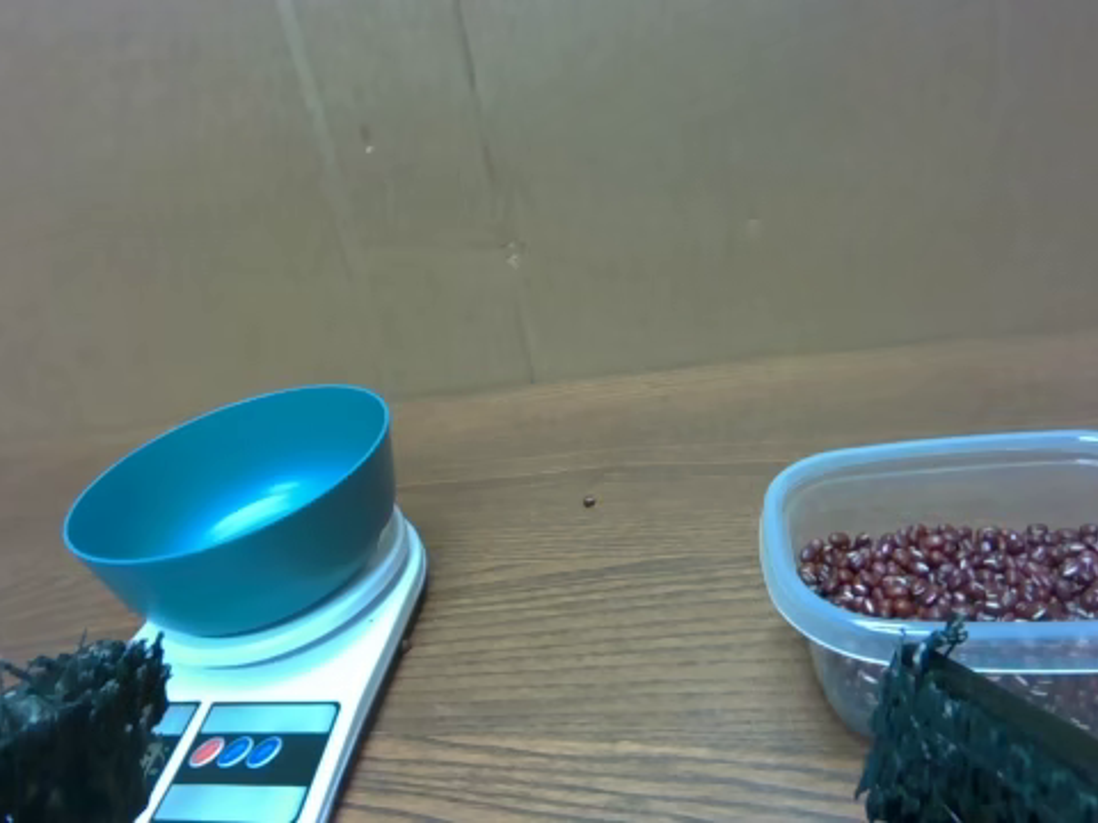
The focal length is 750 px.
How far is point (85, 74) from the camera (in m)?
0.620
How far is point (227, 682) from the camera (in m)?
0.352
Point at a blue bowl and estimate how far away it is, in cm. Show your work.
Position in the image: (197, 561)
Endpoints: (101, 578), (389, 455)
Apparent size = √((389 - 101)² + (578 - 455)²) = 313 px
Real size ≈ 13.7 cm
Distance = focal length · real size / apparent size = 750 · 13.7 / 313 = 32.8 cm
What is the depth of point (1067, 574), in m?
0.279
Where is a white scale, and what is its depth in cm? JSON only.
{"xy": [273, 689], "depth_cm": 34.2}
